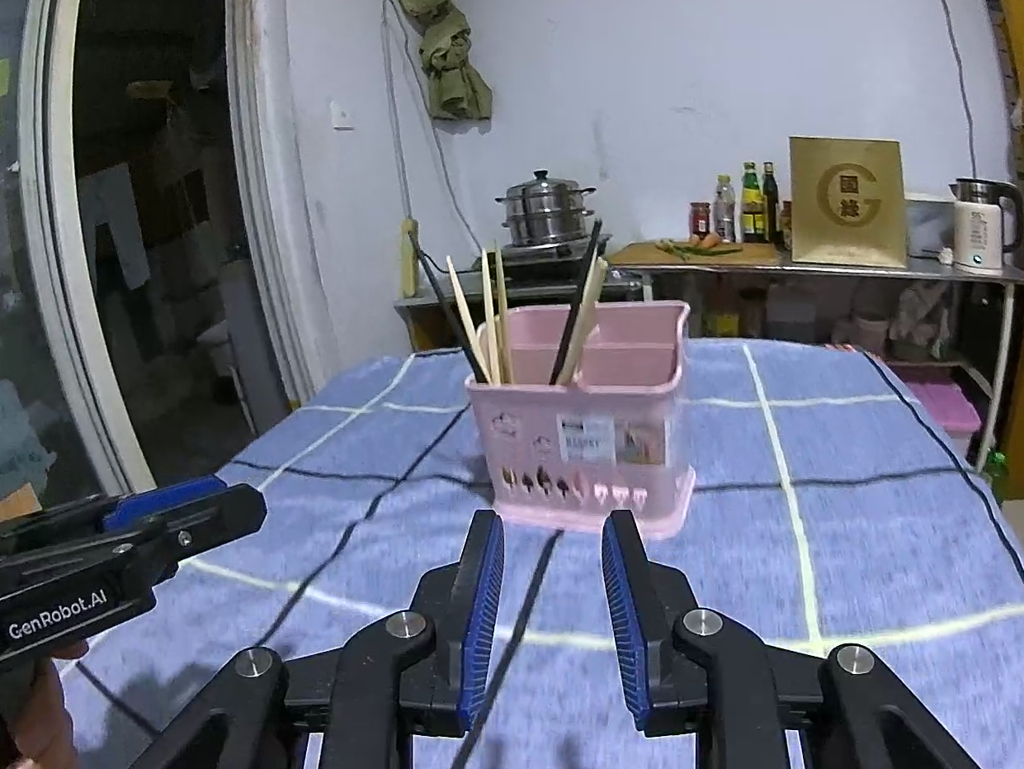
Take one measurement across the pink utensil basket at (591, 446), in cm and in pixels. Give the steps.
Real span ~ 14.0 cm
Opposite edges: (478, 426), (680, 419)
Span in the image = sqrt((680 - 478)**2 + (426 - 419)**2) = 202 px
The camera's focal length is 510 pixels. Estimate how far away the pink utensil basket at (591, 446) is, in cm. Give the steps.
Depth = focal length * real span / span in the image = 510 * 14.0 / 202 = 35.3 cm
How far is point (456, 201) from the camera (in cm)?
170.7
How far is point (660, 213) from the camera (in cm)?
157.8
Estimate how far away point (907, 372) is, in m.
1.29
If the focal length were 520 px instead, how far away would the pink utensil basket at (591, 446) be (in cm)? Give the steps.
Depth = focal length * real span / span in the image = 520 * 14.0 / 202 = 36.0 cm
